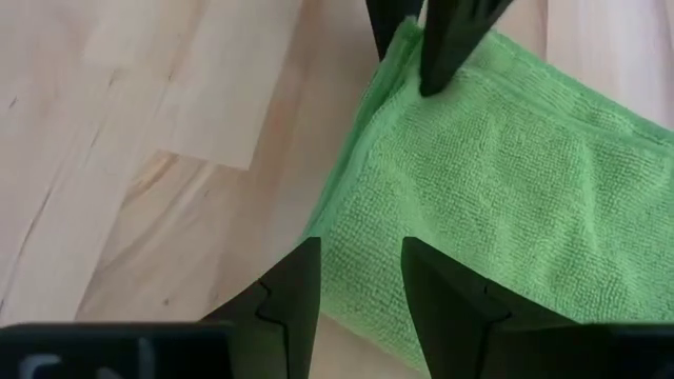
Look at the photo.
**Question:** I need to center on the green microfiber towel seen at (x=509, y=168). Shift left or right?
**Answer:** right

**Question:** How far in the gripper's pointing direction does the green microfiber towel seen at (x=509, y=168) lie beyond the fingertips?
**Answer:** approx. 55 millimeters

